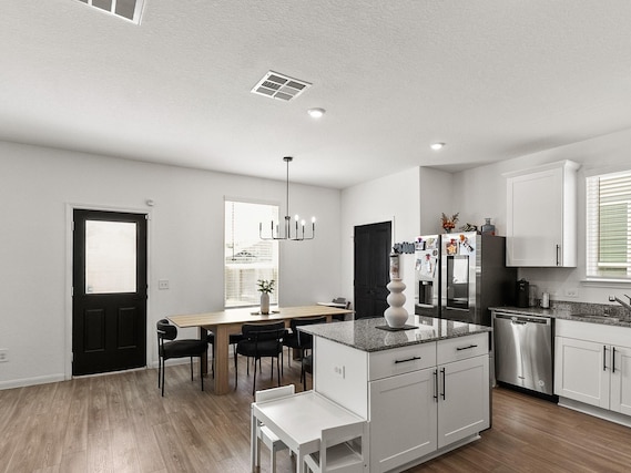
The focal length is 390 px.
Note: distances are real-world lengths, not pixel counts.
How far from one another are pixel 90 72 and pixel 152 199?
9.01 feet

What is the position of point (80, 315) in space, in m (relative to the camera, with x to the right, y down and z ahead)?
(-2.92, 0.98, 4.84)

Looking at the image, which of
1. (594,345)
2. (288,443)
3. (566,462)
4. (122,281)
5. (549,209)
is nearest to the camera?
(288,443)

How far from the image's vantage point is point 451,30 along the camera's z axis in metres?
2.28

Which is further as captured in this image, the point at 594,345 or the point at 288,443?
the point at 594,345

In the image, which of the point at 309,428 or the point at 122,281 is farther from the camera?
the point at 122,281

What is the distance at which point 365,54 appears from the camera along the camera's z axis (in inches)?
101

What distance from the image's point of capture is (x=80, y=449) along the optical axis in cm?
297

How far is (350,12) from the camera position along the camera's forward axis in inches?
84.2

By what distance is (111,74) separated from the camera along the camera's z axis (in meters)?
2.84

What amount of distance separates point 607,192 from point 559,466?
2892 mm

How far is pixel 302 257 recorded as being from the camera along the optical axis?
22.2 feet

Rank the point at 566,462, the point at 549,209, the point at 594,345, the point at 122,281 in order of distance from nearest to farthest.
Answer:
the point at 566,462
the point at 594,345
the point at 549,209
the point at 122,281

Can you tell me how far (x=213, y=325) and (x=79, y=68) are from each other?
2.63 meters

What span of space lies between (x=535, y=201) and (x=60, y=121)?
5.11 metres

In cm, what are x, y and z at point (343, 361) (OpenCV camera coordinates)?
(19, 85, 261)

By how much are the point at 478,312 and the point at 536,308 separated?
0.69 meters

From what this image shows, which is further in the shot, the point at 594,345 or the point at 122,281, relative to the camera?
the point at 122,281

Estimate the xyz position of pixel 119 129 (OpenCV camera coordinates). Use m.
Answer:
(-2.03, -1.11, 4.02)

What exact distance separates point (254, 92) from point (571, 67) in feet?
7.61

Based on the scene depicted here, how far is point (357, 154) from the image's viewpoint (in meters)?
4.95

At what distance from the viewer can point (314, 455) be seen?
7.42ft

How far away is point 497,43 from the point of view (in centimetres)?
240
